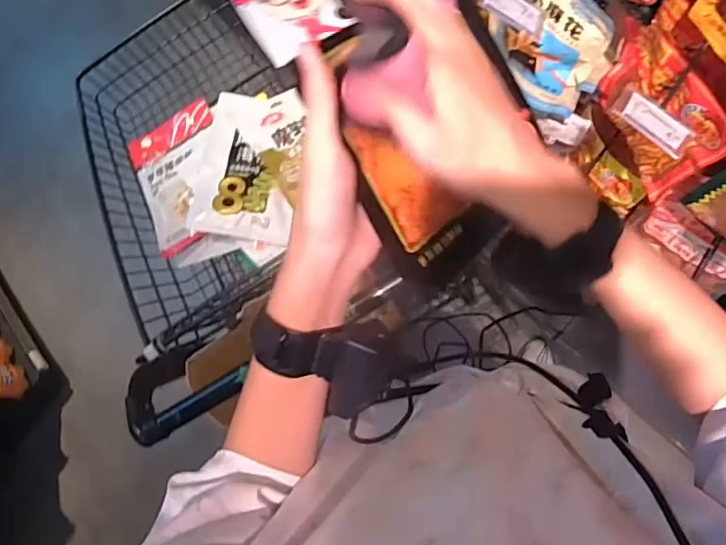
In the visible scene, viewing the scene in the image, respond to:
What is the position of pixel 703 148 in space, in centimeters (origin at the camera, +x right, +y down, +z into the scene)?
(38.6, -13.2, 56.7)

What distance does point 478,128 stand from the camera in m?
0.337

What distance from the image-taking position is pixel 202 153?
0.938 metres

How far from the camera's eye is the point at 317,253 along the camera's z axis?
349 mm

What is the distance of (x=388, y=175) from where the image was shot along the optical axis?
37.7cm

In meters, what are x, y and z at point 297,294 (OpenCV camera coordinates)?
(-0.040, 0.014, 0.359)

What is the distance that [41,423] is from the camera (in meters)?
1.666

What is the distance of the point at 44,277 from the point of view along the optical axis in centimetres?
184.4

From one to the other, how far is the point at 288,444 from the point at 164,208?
2.178 feet

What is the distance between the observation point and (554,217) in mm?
342

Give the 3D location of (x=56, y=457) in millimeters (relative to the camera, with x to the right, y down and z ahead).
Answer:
(-1024, 641, 1678)

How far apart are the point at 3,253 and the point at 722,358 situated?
222.5 cm

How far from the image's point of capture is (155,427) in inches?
24.97

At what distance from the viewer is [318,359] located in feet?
1.246
